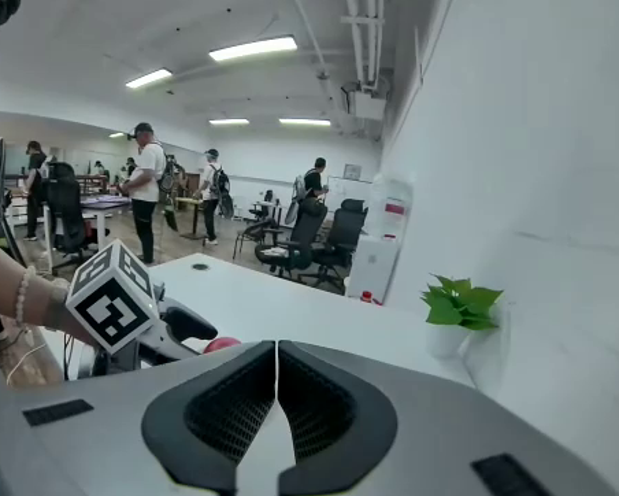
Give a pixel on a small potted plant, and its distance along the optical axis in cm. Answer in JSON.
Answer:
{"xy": [460, 302], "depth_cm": 38.3}

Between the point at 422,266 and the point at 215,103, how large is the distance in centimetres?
538.9

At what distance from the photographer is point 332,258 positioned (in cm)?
233.7

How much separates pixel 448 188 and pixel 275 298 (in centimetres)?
78.3

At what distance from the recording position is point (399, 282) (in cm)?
123.1

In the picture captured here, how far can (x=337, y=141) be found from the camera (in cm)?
476.5

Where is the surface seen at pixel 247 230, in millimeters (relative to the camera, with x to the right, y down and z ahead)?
(-859, -234, 2747)

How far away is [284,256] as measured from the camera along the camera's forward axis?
6.489ft

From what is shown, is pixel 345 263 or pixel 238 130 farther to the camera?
pixel 238 130

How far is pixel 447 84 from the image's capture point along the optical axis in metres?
0.772

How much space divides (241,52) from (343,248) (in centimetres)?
267.9

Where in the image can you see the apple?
(219, 345)

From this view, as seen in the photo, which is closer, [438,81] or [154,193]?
[438,81]

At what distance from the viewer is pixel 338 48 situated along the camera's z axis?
2.277m

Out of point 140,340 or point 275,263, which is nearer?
point 140,340

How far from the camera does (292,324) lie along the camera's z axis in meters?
0.473

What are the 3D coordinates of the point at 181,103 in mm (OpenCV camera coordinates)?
(-3093, -3577, 3811)

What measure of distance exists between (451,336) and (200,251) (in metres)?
3.236

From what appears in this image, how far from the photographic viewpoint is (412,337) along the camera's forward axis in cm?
48.4
